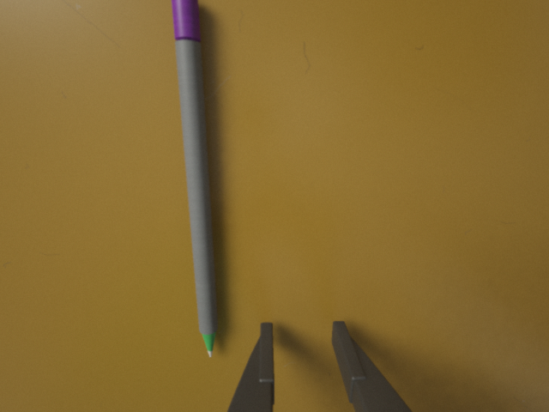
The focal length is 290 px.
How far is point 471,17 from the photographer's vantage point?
106 millimetres

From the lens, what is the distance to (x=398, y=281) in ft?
0.452

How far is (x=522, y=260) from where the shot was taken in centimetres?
13.9

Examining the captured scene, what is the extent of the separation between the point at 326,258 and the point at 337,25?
0.308 feet

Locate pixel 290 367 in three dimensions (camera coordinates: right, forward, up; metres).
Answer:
(0.009, 0.149, -0.084)

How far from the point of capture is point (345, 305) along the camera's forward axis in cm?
14.0

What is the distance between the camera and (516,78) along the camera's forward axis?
114 millimetres

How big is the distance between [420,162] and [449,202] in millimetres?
24

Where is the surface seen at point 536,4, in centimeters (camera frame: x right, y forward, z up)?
(9.8, 10.6, 7.5)

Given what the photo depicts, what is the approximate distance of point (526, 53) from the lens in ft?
0.365

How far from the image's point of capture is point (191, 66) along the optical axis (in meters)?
0.097

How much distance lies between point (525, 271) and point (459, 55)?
0.358 feet

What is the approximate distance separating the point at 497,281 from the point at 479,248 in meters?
0.023

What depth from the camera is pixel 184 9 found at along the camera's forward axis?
0.303 feet

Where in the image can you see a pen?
(196, 161)
